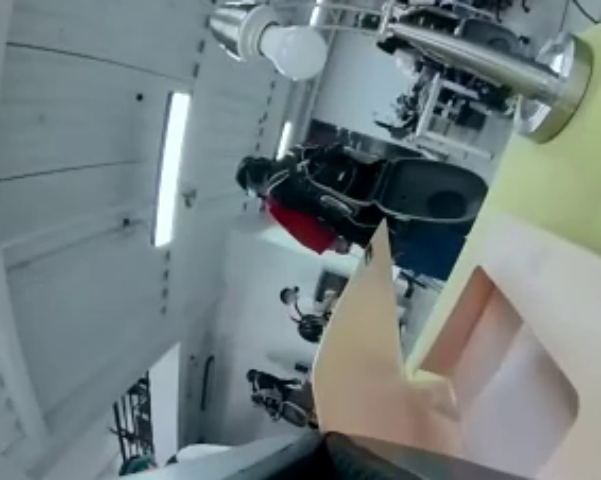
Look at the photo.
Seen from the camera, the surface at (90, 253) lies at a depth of 2.3 metres.
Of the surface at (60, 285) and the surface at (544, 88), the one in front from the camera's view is the surface at (544, 88).
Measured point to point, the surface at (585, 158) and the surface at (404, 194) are 1.1 metres apart.
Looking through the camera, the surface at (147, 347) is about 3.2 metres away.
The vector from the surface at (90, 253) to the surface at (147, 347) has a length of 1.4 metres.
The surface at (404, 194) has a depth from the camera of 1.3 metres.
